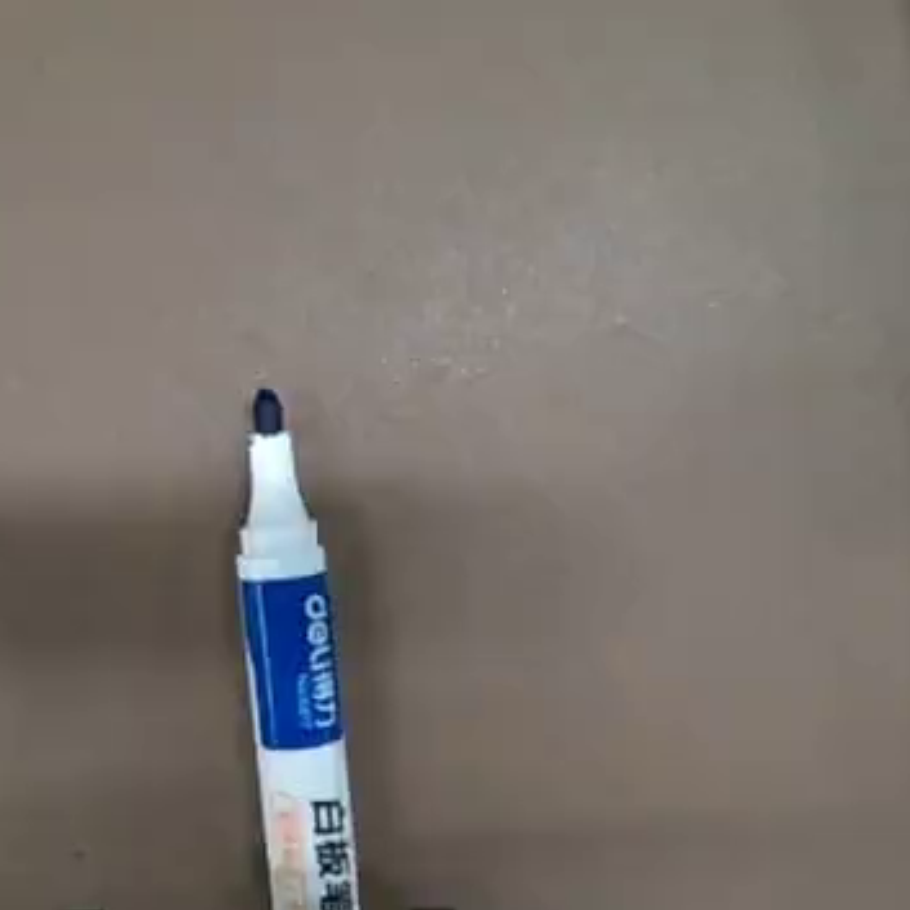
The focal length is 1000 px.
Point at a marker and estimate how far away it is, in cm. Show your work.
Location: (279, 563)
Endpoints: (262, 787), (346, 779)
Span in pixels = sqrt((346 - 262)^2 + (787 - 779)^2) = 84 px
Actual span: about 1.4 cm
Distance = focal length * actual span / span in pixels = 1000 * 1.4 / 84 = 16.7 cm
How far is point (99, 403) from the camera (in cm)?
16.8
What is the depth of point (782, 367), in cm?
16.5
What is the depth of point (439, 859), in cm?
17.9
